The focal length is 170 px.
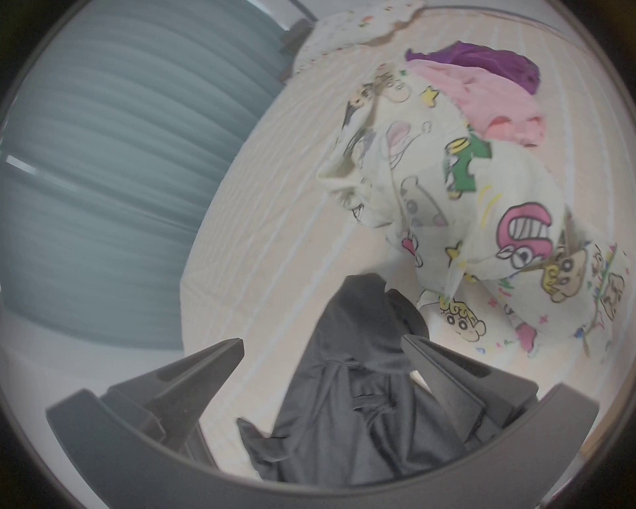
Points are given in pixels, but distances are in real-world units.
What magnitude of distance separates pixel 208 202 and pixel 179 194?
235 millimetres

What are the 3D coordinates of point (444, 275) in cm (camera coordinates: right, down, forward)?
(9.0, 1.4, 10.4)

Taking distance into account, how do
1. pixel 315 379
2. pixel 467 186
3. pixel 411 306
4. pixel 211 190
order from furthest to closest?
pixel 211 190 → pixel 315 379 → pixel 411 306 → pixel 467 186

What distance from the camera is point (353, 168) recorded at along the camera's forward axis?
5.99 inches

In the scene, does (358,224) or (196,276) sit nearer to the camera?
(358,224)

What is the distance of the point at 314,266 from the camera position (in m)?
0.26

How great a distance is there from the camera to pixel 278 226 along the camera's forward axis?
0.35 meters

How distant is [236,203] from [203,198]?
83.8 centimetres

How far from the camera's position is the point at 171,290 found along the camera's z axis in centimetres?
130.5

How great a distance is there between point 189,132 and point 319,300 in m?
1.36

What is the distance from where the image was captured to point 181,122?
0.75 metres

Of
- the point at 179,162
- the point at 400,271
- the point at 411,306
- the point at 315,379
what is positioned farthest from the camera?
the point at 179,162

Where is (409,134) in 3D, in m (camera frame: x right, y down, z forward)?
(0.071, -0.093, 0.105)

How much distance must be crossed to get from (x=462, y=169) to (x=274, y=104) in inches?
41.22

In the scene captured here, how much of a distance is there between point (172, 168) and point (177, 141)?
18.7 centimetres

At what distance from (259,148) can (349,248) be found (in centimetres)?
61.8

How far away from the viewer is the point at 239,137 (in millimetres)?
1038

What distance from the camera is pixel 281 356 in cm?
25.7

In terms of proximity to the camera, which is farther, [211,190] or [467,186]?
[211,190]

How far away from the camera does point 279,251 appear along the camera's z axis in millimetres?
324

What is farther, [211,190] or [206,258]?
[211,190]

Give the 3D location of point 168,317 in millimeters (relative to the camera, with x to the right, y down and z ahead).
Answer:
(-1583, 661, 1400)

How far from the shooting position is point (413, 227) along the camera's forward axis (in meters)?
0.12
